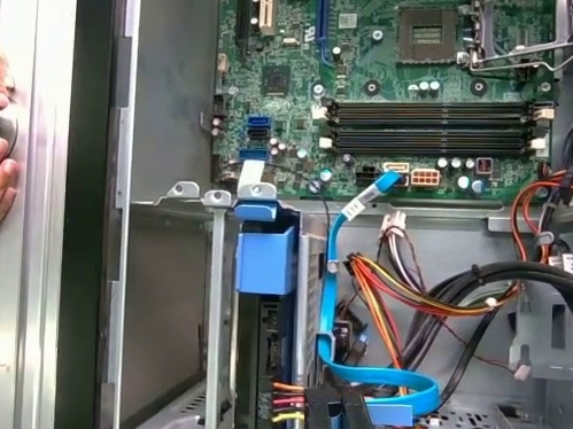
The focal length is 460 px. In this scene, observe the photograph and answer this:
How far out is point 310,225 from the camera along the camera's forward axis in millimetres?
230

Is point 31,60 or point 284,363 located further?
point 31,60

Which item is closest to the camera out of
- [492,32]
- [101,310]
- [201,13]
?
[101,310]

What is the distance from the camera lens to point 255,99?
0.353 meters

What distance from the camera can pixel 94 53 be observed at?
0.203 meters

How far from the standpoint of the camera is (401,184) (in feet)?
1.047

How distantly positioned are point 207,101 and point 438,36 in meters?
0.176

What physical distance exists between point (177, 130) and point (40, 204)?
0.594 feet

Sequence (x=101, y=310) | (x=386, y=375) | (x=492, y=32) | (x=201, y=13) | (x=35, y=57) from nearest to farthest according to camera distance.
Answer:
(x=101, y=310), (x=386, y=375), (x=492, y=32), (x=201, y=13), (x=35, y=57)

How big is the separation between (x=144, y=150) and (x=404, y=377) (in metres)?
0.189

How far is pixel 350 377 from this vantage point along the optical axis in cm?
23.0

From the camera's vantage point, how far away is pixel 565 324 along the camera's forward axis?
0.843 feet

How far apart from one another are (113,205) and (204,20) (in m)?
0.202

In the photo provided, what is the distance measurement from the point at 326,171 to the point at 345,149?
0.021 meters

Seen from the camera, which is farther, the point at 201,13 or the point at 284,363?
the point at 201,13

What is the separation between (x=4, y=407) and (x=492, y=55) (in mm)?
490

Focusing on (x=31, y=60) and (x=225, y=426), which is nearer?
(x=225, y=426)

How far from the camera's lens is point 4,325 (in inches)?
15.93

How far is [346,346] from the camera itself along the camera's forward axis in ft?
1.011

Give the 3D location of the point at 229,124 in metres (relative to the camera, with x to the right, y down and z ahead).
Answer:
(-0.044, -0.069, 0.356)

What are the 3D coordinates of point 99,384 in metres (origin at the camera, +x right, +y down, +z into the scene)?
(-0.081, 0.074, 0.195)

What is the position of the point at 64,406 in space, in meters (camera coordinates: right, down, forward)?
(-0.095, 0.083, 0.194)

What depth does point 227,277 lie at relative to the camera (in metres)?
0.209
